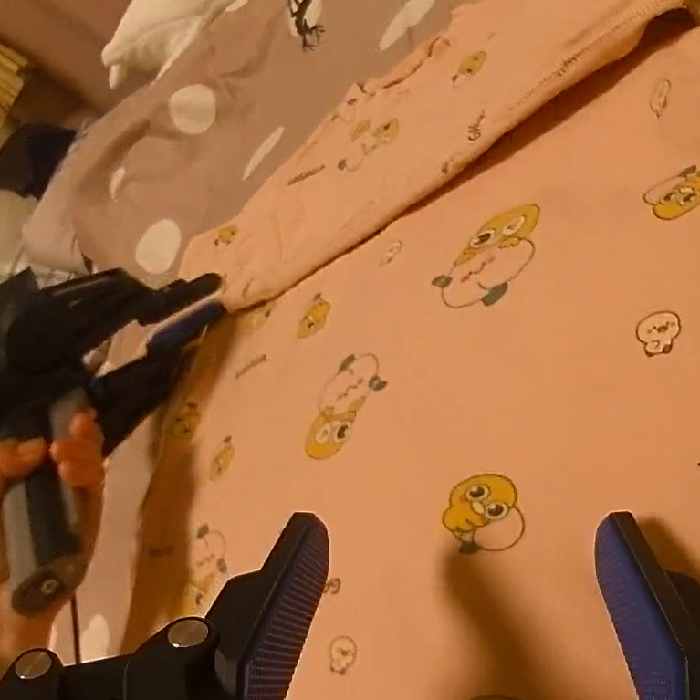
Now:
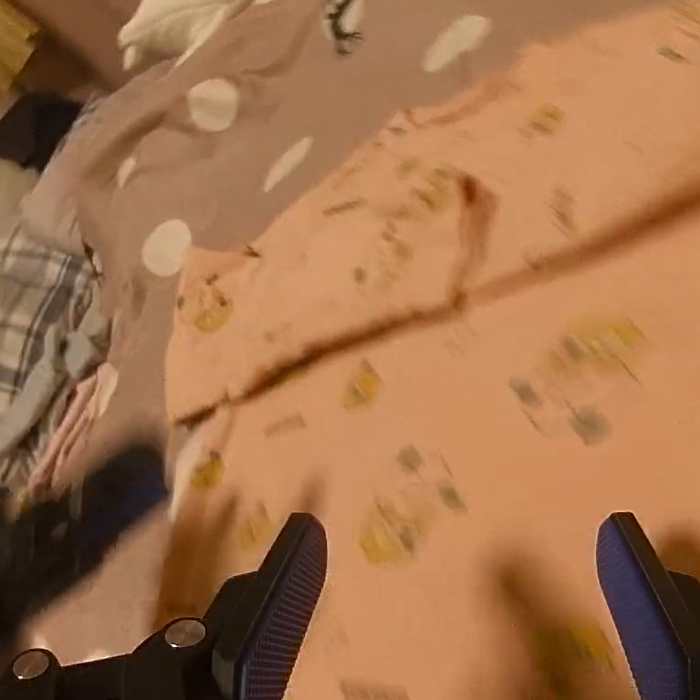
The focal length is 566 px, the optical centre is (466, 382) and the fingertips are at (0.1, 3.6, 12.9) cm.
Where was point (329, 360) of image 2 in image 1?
[288, 298]
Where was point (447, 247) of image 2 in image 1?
[386, 182]
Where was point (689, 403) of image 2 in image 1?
[582, 258]
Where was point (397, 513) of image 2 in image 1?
[337, 415]
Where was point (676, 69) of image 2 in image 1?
out of view
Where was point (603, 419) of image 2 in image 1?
[510, 291]
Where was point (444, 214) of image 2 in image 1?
[384, 157]
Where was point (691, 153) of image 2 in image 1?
[580, 53]
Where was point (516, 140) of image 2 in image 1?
[445, 84]
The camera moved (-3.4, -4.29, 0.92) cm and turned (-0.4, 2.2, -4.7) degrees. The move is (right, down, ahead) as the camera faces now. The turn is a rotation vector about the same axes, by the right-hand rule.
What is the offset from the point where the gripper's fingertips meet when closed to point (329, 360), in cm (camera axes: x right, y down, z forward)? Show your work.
Match in image 1: (288, 298)
Lens distortion: small
Corrected for the turn = (288, 298) rotated by (0.4, -2.2, 4.7) degrees = (271, 277)
Disparity in y = 277 - 360 = -83 px
Pixels from centre = 277 - 382 = -105 px
Depth = (focal length * move down - pixels from centre * move ahead) / disparity = (566 * (-4.29) - (-105) * 0.92) / (-83) = (-2428.14 - (-96.6)) / (-83) = -2331.54 / (-83) = 28.1 cm
Right of the camera = (x - centre x) * depth / focal length = (329 - 466) * 28.1 / 566 = -6.8 cm
Down from the camera = (y - centre y) * depth / focal length = (360 - 382) * 28.1 / 566 = -1.1 cm
From the fingertips = (right, down, depth) - fingertips = (-6.8, -1.1, 28.1) - (0.1, 3.6, 12.9) = (-6.9, -4.7, 15.2) cm
Would the fingertips close on that exact spot? no
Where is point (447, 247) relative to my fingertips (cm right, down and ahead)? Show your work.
Match in image 1: (386, 182)
Lens distortion: too large to triangulate
Depth ~ 25.3 cm
Right of the camera ~ -0.9 cm
Down from the camera ~ -6.2 cm
From the fingertips = (right, down, depth) - fingertips = (-0.9, -6.2, 25.3) - (0.1, 3.6, 12.9) = (-1.0, -9.8, 12.4) cm
Would the fingertips close on that exact spot? no
